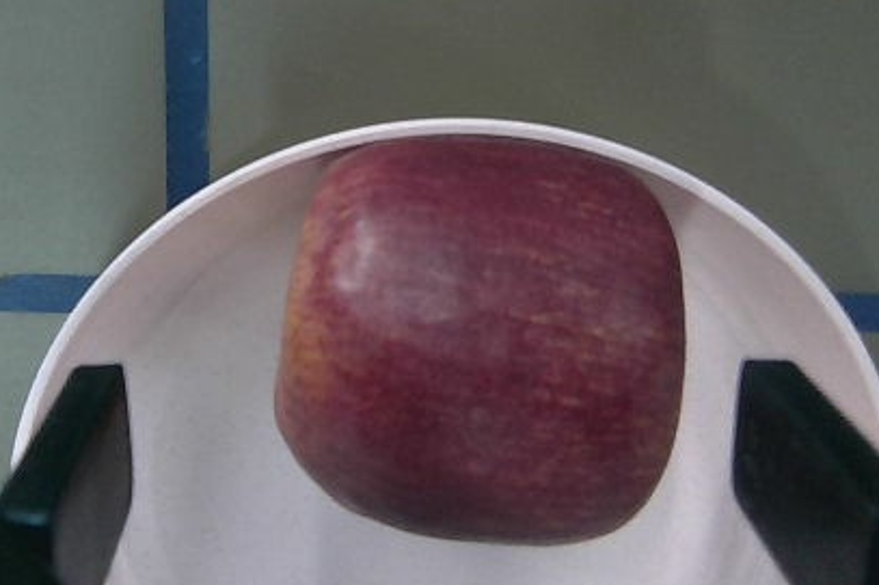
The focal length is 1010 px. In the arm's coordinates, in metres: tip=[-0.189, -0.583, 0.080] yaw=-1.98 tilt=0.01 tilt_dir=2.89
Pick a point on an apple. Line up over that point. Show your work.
Apple: pixel (478, 335)
Where the gripper would land: (429, 392)
Offset right in the picture ~ 0.007 m
Offset up in the picture ~ 0.011 m
Picture right, in the arm's axes = (cos(yaw), sin(yaw)) = (cos(-1.98), sin(-1.98)) = (-0.398, -0.917)
Picture up, in the arm's axes = (-sin(yaw), cos(yaw)) = (0.917, -0.398)
Move = offset right * picture right + offset up * picture up = 0.007 * (-0.398, -0.917) + 0.011 * (0.917, -0.398) = (0.007, -0.011) m
Target = tip + move = (-0.189, -0.583) + (0.007, -0.011) = (-0.182, -0.594) m
Distance to move = sqrt(0.007**2 + (-0.011)**2) = 0.013 m
Lined up before moving (within 0.02 m)? 0.013 < 0.02, so yes
